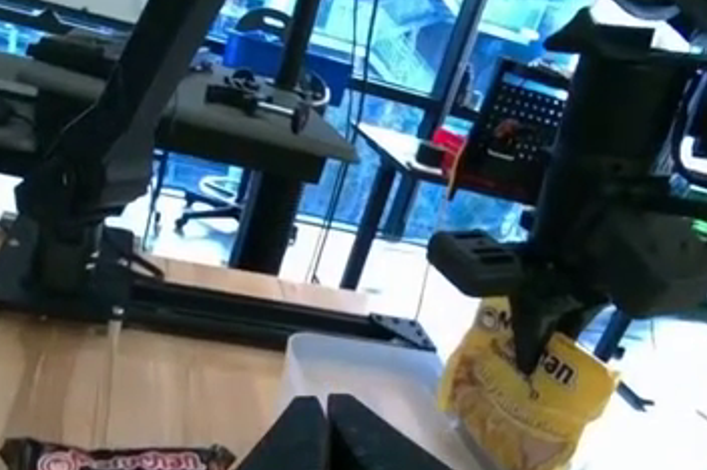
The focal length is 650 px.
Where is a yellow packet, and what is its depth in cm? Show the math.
Pixel: (527, 416)
Endpoints: (453, 357), (581, 435)
Size in pixels = sqrt((581 - 453)^2 + (435 - 357)^2) = 150 px
Real size: about 10.6 cm
Depth = focal length * real size / size in pixels = 650 * 10.6 / 150 = 45.9 cm
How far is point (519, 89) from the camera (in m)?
2.176
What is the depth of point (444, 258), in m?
0.388
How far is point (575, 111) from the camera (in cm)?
36.0
